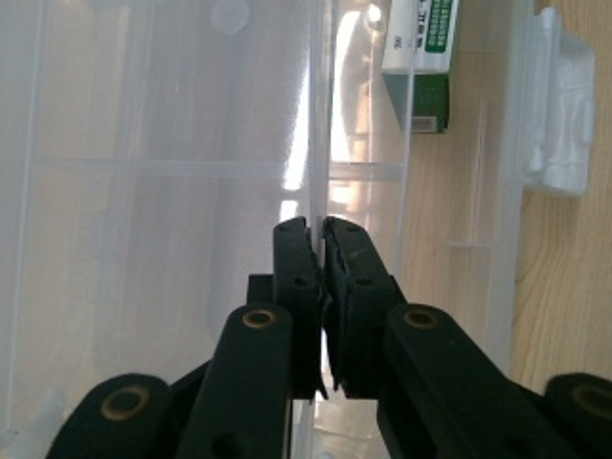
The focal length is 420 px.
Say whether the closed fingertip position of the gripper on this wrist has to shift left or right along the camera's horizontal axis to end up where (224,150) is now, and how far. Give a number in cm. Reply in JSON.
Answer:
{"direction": "left", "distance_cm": 4.4}

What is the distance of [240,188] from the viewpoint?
0.214m

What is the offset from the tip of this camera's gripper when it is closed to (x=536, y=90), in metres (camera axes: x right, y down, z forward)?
(0.086, -0.060, 0.049)

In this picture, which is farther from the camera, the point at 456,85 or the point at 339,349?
the point at 456,85

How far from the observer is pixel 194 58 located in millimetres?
220

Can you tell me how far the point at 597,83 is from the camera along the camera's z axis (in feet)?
0.797

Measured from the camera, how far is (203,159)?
0.219 m

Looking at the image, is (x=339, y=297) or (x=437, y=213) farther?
(x=437, y=213)

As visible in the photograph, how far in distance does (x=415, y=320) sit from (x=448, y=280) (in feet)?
0.650

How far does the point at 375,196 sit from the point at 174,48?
0.150m

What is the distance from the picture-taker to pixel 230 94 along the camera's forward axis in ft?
0.707

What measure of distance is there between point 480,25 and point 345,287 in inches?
9.62

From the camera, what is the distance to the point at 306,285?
84mm

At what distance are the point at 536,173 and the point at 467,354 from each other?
123mm

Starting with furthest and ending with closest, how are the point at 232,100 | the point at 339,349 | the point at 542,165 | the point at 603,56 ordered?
the point at 603,56 → the point at 232,100 → the point at 542,165 → the point at 339,349

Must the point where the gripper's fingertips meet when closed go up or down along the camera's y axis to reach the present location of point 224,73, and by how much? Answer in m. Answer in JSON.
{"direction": "up", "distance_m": 0.090}

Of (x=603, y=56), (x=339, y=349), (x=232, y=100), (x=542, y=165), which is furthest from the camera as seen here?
(x=603, y=56)

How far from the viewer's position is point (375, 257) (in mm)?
93

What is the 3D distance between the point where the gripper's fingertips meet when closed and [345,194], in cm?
17.0

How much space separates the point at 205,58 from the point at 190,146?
4.8cm

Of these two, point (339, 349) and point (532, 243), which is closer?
point (339, 349)

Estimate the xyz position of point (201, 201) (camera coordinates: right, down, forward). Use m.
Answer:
(-0.056, -0.015, 0.219)

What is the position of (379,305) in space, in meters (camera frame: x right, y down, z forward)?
(0.014, 0.014, 0.081)

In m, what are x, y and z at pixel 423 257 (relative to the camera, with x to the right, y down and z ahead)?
(0.073, 0.017, 0.266)

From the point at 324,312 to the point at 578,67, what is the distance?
17.7cm

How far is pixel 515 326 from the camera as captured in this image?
0.819 feet

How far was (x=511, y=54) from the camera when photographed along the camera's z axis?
0.559 ft
